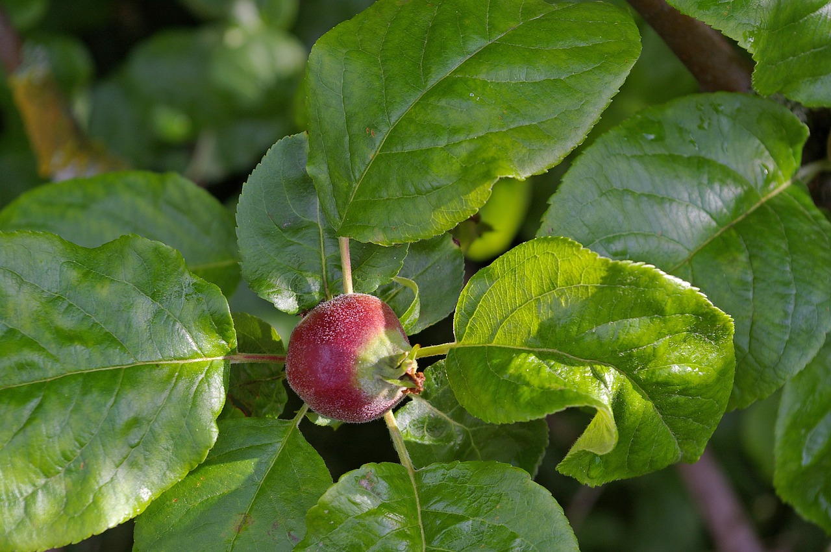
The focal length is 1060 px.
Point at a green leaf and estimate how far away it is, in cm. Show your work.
Position in the image: (593, 355)
Edges: (458, 305), (724, 404)
Apparent span = √((724 − 458)² + (404 − 305)²) = 284 px
Physical span ≈ 6.6 cm
Depth = focal length × physical span / apparent span = 1060 × 6.6 / 284 = 24.6 cm
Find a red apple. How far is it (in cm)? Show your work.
Position in the image: (350, 359)
Edges: (294, 329), (417, 391)
Apparent span = √((417 − 294)² + (391 − 329)²) = 138 px
Physical span ≈ 3.3 cm
Depth = focal length × physical span / apparent span = 1060 × 3.3 / 138 = 25.3 cm
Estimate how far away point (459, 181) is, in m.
0.26
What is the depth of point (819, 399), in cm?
32.6
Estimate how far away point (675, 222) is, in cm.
28.9
